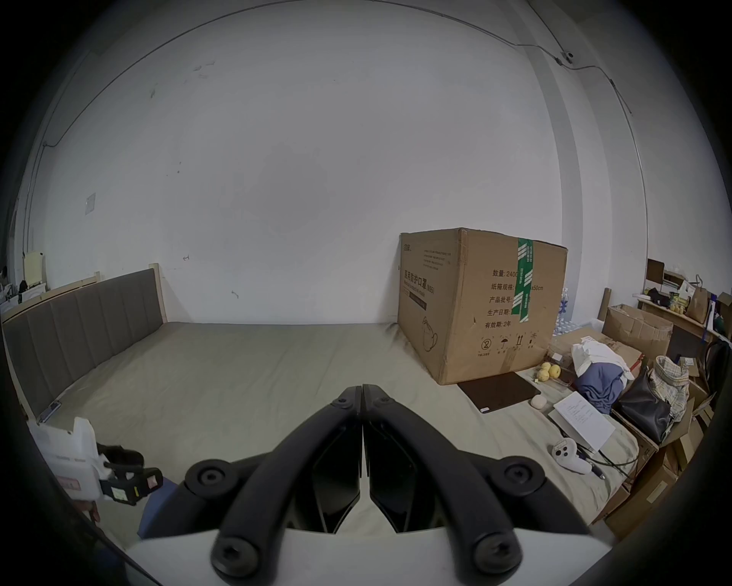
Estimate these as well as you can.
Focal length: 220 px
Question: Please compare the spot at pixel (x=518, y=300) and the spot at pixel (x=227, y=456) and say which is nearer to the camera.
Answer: spot at pixel (x=227, y=456)

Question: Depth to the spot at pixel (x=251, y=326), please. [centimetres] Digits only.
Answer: 106.6

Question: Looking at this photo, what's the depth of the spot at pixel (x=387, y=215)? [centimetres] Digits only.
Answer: 109.1

